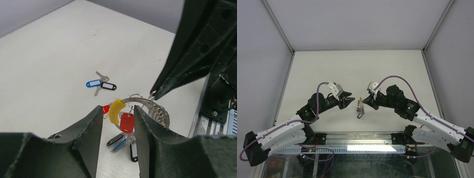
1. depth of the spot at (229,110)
17.1 in
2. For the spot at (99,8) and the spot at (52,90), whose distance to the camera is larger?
the spot at (99,8)
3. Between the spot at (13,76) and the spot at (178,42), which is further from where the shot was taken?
the spot at (13,76)
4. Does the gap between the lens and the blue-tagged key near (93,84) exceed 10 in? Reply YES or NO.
YES
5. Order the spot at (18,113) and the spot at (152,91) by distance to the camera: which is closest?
the spot at (152,91)
